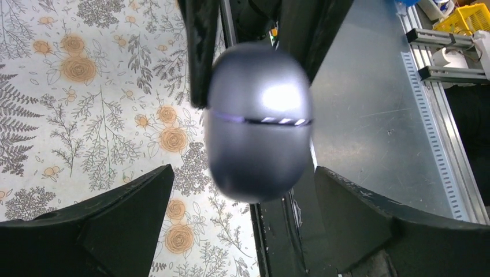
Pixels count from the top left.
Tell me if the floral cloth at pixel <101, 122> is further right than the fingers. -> No
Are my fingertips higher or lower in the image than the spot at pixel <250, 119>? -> The fingertips are lower in the image.
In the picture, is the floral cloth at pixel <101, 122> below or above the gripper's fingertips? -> In the picture, the floral cloth at pixel <101, 122> is above the gripper's fingertips.
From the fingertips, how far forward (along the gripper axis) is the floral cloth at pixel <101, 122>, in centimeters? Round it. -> Around 17 cm to go.
